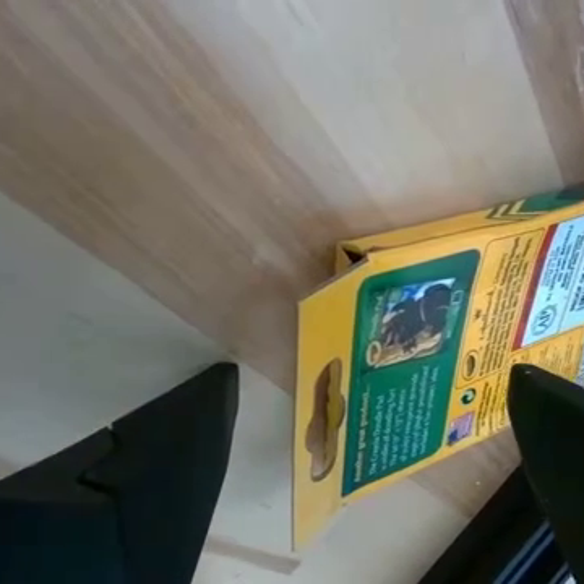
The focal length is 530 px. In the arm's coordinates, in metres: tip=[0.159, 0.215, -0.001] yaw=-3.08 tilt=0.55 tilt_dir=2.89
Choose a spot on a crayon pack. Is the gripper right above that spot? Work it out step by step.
Crayon pack: at (453, 347)
Going straight down, the gripper lands at: (359, 368)
Offset right in the picture: about 0.029 m
Offset up in the picture: about -0.006 m (as if seen from straight overhead; perspective puts the point's pixel above the landing spot)
Picture right, in the arm's axes = (cos(yaw), sin(yaw)) = (cos(-3.08), sin(-3.08)) = (-0.998, -0.062)
Picture up, in the arm's axes = (-sin(yaw), cos(yaw)) = (0.062, -0.998)
Move = offset right * picture right + offset up * picture up = 0.029 * (-0.998, -0.062) + (-0.006) * (0.062, -0.998) = (-0.029, 0.004) m
New position = tip + move = (0.159, 0.215) + (-0.029, 0.004) = (0.130, 0.219) m
Length of the move = sqrt((-0.029)^2 + 0.004^2) = 0.029 m
Lined up (within 0.02 m)? 0.029 >= 0.02, so no
